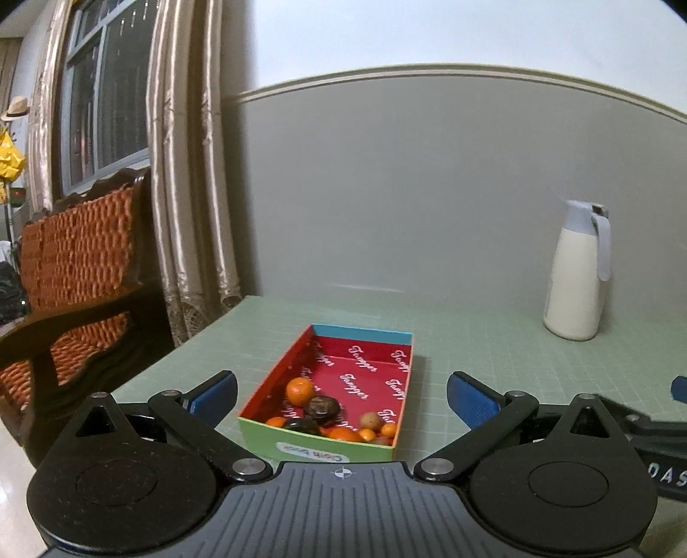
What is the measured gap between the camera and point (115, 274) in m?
0.815

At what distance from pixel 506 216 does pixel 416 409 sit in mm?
468

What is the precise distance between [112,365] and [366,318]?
71.0 cm

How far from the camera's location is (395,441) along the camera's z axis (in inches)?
11.14

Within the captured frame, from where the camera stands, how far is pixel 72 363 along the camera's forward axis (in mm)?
730

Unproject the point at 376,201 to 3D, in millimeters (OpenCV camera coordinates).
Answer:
(75, -214, 713)

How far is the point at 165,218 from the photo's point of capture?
2.370 feet

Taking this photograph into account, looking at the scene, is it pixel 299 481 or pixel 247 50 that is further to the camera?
pixel 247 50

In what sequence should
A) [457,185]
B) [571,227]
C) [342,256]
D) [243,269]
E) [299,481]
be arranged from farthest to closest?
[243,269], [342,256], [457,185], [571,227], [299,481]

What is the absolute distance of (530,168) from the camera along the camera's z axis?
57.1 centimetres

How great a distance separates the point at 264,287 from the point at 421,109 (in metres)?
0.620

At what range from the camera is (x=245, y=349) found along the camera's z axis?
22.39 inches

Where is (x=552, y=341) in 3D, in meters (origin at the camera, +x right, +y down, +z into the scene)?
(0.416, 0.092, 0.540)

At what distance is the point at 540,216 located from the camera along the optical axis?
595 mm

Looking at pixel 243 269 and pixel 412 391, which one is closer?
pixel 412 391

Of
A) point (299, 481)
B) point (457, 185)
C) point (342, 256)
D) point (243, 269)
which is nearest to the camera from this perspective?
point (299, 481)

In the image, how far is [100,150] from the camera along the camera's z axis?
43.64 inches

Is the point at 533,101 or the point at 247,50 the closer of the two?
the point at 533,101

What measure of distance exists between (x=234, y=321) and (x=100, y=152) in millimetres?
1272

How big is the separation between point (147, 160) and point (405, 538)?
131.5 centimetres

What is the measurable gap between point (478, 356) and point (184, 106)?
2.879 feet

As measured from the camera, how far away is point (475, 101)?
563 mm

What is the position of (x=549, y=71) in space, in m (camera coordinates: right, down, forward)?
(0.460, -0.499, 0.473)
